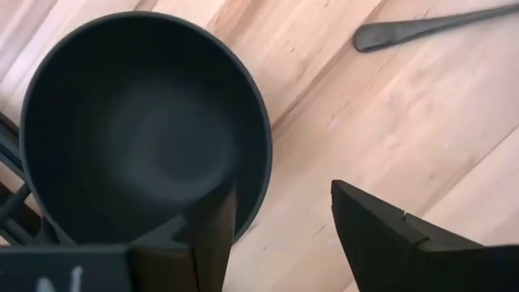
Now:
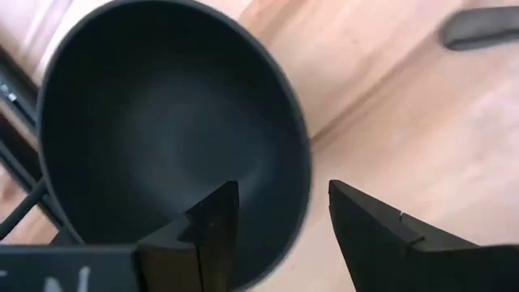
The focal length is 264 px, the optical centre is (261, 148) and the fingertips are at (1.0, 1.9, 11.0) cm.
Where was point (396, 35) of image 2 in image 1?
[322, 43]
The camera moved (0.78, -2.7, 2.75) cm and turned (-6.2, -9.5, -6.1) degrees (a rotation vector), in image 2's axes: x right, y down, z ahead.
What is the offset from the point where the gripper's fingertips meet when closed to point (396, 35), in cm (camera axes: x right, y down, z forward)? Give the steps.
Same point in image 1: (322, 43)
Lens distortion: small
With the camera's turn undone = (322, 43) rotated by (6.2, 9.5, 6.1) degrees = (389, 11)
Disparity in y = 11 - 35 = -24 px
Pixels from centre = 11 - 148 = -137 px
Depth = (focal length * move down - pixels from centre * move ahead) / disparity = (264 * (-2.7) - (-137) * 2.75) / (-24) = (-712.8 - (-376.75)) / (-24) = -336.05 / (-24) = 14.0 cm
Right of the camera: about 7.3 cm
Down from the camera: about -6.1 cm
Offset = (right, down, depth) - fingertips = (7.3, -6.1, 14.0) - (1.0, 1.9, 11.0) = (6.3, -8.0, 3.0) cm
Between the fingers? no
